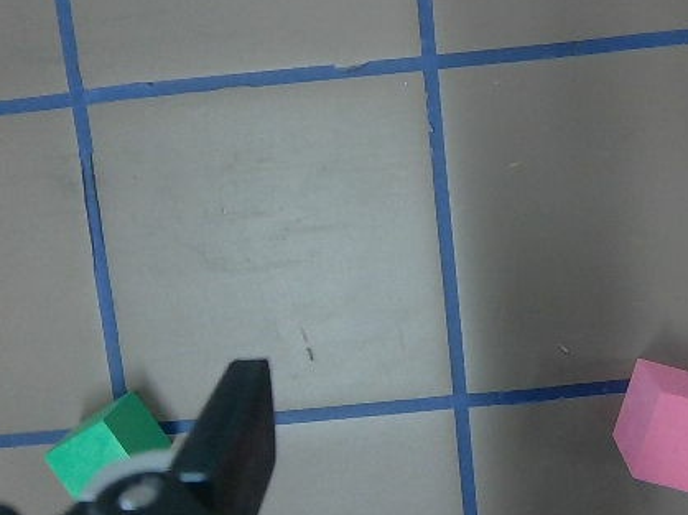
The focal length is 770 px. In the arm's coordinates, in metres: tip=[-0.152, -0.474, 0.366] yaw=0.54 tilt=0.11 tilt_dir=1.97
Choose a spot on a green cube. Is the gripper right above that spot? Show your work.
Green cube: at (122, 430)
Where the gripper would land: (469, 190)
Gap right in the picture ≈ -0.229 m
Gap up in the picture ≈ -0.152 m
Picture right, in the arm's axes = (cos(yaw), sin(yaw)) = (cos(0.54), sin(0.54)) = (0.858, 0.514)
Picture up, in the arm's axes = (-sin(yaw), cos(yaw)) = (-0.514, 0.858)
Move = gap right × picture right + gap up × picture up = -0.229 × (0.858, 0.514) + (-0.152) × (-0.514, 0.858) = (-0.118, -0.248) m
Goal = tip + move = (-0.152, -0.474) + (-0.118, -0.248) = (-0.270, -0.722) m
Distance to move = √((-0.118)² + (-0.248)²) = 0.275 m
Lined up (within 0.02 m)? 0.275 ≥ 0.02, so no
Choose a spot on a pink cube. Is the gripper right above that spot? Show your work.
Pink cube: at (674, 426)
Where the gripper would land: (469, 190)
Gap right in the picture ≈ 0.123 m
Gap up in the picture ≈ -0.140 m
Picture right, in the arm's axes = (cos(yaw), sin(yaw)) = (cos(0.54), sin(0.54)) = (0.858, 0.514)
Picture up, in the arm's axes = (-sin(yaw), cos(yaw)) = (-0.514, 0.858)
Move = gap right × picture right + gap up × picture up = 0.123 × (0.858, 0.514) + (-0.140) × (-0.514, 0.858) = (0.177, -0.057) m
Goal = tip + move = (-0.152, -0.474) + (0.177, -0.057) = (0.025, -0.531) m
Distance to move = √(0.177² + (-0.057)²) = 0.186 m
Lined up (within 0.02 m)? 0.186 ≥ 0.02, so no
